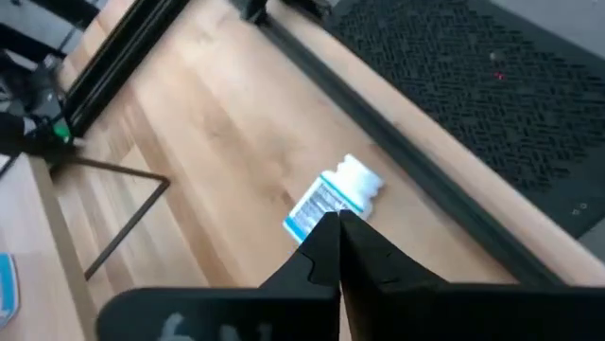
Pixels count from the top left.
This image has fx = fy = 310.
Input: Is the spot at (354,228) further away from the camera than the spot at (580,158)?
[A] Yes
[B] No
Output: B
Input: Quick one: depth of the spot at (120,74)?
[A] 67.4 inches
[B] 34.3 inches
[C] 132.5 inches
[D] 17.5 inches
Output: D
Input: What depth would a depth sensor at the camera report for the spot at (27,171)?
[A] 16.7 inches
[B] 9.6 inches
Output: B
